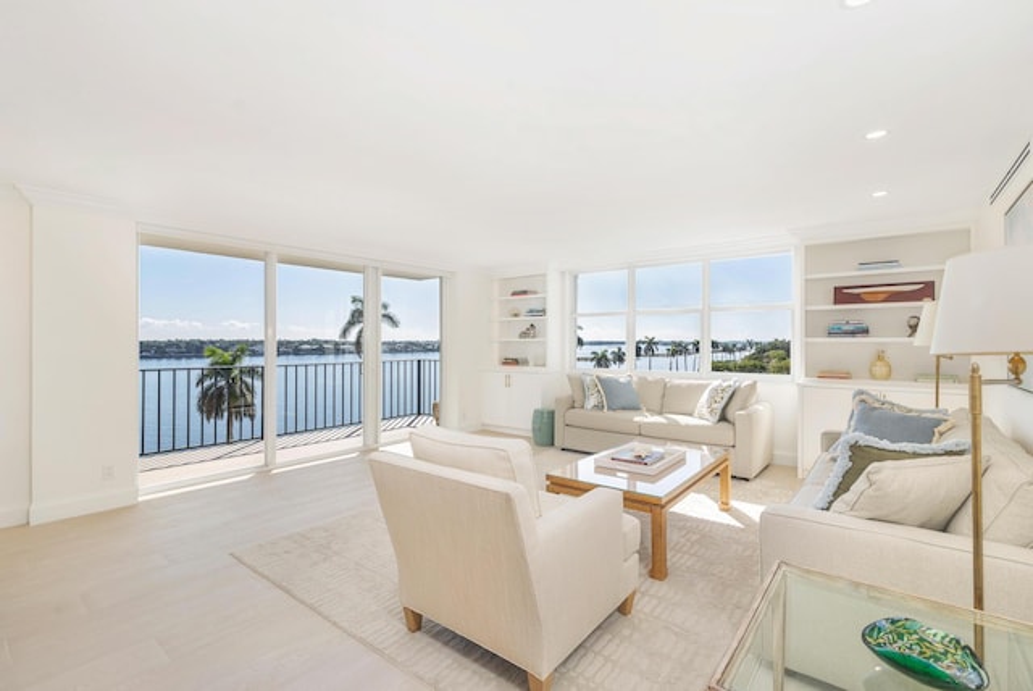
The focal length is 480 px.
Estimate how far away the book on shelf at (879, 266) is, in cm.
437.1
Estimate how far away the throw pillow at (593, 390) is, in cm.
544.3
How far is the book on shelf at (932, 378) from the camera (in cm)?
413.1
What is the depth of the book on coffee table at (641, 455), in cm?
337.9
